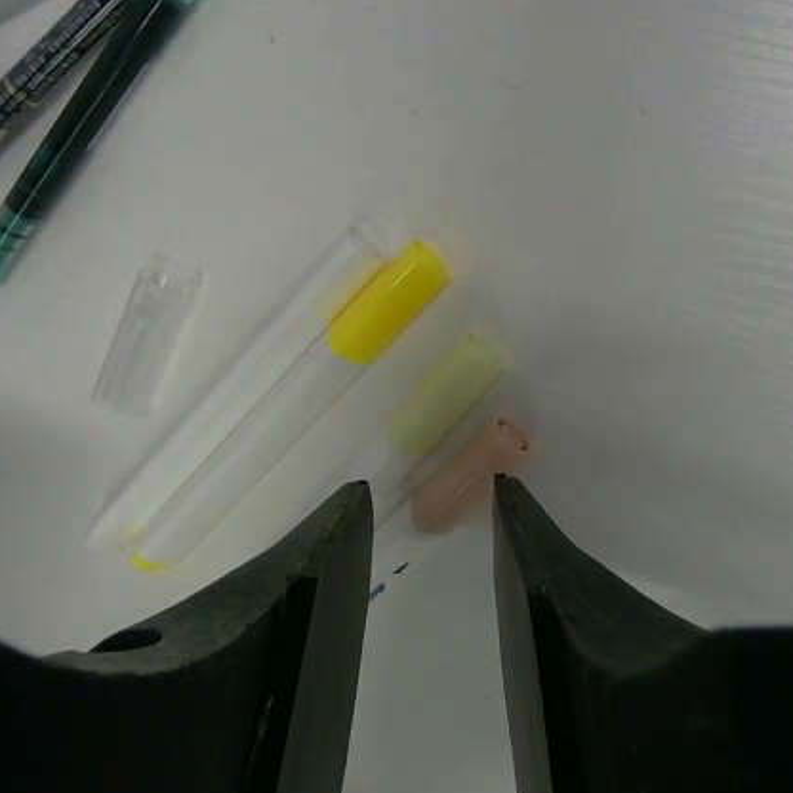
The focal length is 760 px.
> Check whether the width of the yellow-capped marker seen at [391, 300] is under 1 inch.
Yes.
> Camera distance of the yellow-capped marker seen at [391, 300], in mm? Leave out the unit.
168
